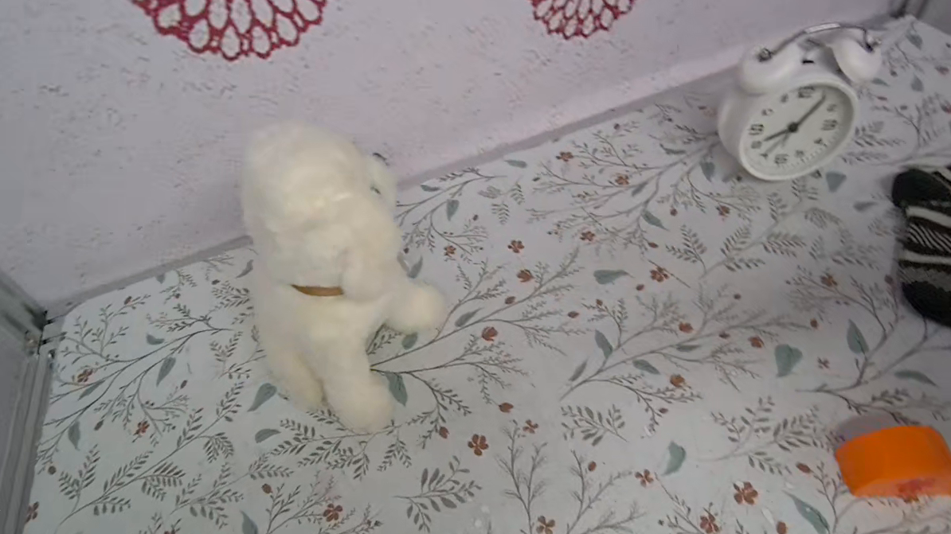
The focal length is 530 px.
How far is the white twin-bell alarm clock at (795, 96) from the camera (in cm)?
48.1
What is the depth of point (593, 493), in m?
0.40
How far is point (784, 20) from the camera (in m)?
0.68
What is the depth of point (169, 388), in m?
0.51
